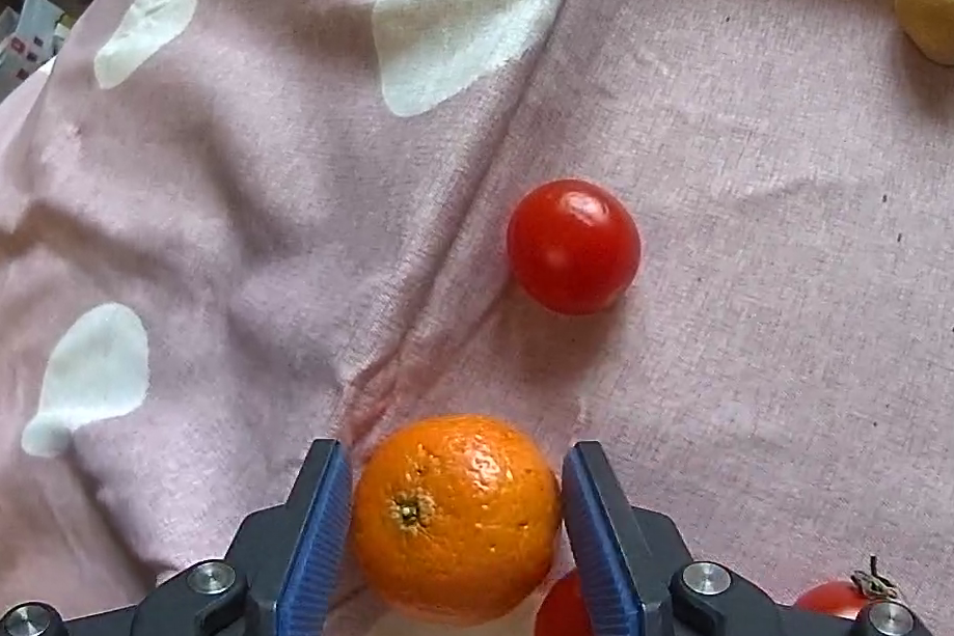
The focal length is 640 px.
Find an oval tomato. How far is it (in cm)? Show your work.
Pixel: (573, 241)
Edge pixels: (523, 197), (620, 293)
Span in the image = sqrt((620 - 523)^2 + (293 - 197)^2) = 136 px
True span ≈ 2.9 cm
Distance = focal length * true span / span in the image = 640 * 2.9 / 136 = 13.6 cm
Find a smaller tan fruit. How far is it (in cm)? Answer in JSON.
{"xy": [936, 1], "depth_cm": 11.4}
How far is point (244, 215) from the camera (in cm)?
19.6
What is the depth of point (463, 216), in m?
0.140
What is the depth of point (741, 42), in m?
0.153
